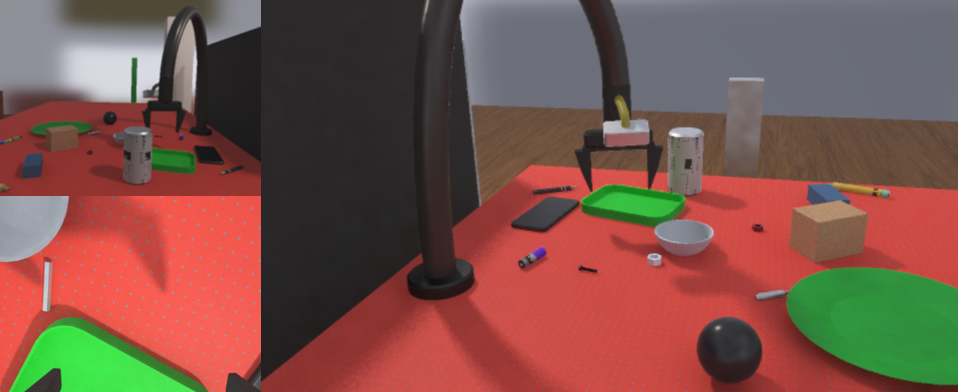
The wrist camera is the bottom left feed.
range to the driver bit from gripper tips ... 104 mm
